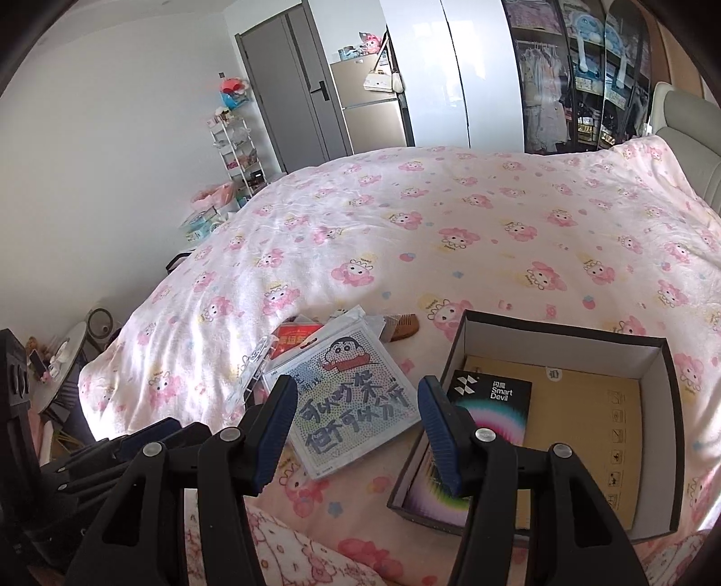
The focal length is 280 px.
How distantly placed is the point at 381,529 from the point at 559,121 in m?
2.15

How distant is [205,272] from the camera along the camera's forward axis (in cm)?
69.9

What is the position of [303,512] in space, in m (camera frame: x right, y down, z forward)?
(-0.065, 0.248, 0.268)

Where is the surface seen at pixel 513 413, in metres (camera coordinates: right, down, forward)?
(0.179, 0.119, 0.265)

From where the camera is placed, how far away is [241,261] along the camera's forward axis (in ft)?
2.30

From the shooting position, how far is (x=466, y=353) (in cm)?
36.5

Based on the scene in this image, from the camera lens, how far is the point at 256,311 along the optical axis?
528 mm

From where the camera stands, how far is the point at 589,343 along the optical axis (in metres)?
0.24

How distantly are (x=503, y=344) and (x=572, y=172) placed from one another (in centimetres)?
91.7

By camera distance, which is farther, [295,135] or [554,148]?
[295,135]

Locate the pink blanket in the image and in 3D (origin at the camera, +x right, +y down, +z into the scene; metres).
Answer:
(451, 217), at (0.229, -0.222, 0.622)

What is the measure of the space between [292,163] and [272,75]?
1.02 m

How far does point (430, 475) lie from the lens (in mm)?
244

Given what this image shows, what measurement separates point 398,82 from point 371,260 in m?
1.57

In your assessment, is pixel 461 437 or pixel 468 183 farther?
pixel 468 183

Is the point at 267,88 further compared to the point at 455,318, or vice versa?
the point at 267,88

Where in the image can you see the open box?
[649,347]

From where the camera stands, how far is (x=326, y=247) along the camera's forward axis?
0.64 meters

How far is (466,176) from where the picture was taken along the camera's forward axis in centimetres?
79.3
